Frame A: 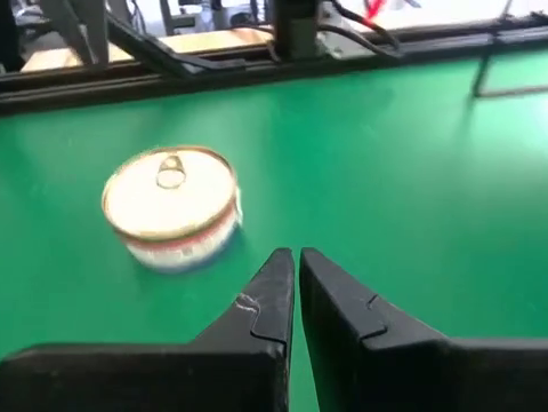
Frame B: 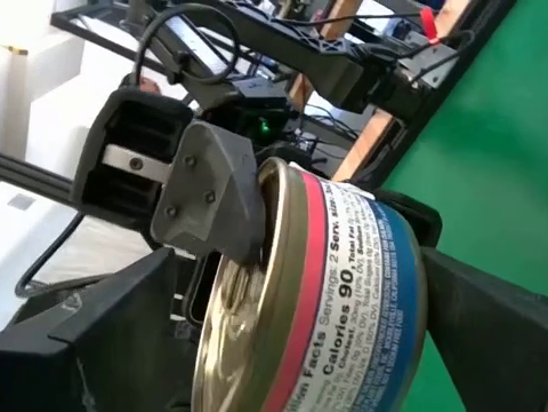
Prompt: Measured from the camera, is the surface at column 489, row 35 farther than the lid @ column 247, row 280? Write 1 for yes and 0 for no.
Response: 1

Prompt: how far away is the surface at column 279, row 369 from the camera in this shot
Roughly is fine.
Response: 87 mm

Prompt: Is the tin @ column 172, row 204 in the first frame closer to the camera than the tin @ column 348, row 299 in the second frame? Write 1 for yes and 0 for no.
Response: 0

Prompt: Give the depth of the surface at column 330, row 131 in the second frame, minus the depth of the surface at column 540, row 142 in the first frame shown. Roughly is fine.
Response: 1380 mm

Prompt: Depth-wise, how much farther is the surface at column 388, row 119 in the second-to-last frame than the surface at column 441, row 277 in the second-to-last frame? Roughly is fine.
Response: 132 mm

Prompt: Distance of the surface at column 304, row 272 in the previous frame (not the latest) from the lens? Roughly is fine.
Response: 94 mm

